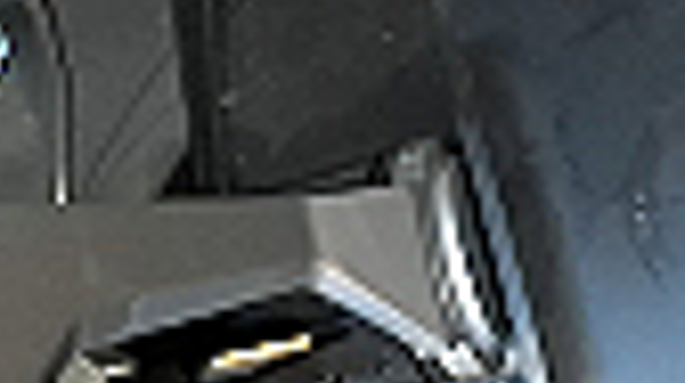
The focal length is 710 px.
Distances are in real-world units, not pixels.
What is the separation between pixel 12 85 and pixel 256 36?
0.200 metres

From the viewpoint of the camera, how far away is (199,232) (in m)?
0.191

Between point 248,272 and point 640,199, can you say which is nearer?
point 248,272

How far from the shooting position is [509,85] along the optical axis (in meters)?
0.404

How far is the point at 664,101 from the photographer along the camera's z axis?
36.8 cm

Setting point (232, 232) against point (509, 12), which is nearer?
point (232, 232)

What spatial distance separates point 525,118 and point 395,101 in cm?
9.3

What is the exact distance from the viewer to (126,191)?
506 millimetres

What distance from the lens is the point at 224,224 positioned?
20.4 cm

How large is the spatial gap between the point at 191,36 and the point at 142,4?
44 mm

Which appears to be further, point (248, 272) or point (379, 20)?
point (379, 20)

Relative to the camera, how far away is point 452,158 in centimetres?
35.8

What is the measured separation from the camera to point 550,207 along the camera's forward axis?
15.23 inches

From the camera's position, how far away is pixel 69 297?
0.144 metres

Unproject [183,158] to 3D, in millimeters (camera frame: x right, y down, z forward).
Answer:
(-107, -22, 490)

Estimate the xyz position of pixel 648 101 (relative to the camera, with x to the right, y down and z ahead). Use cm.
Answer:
(16.4, -4.8, 37.2)

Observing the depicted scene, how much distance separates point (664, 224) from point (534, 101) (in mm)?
97
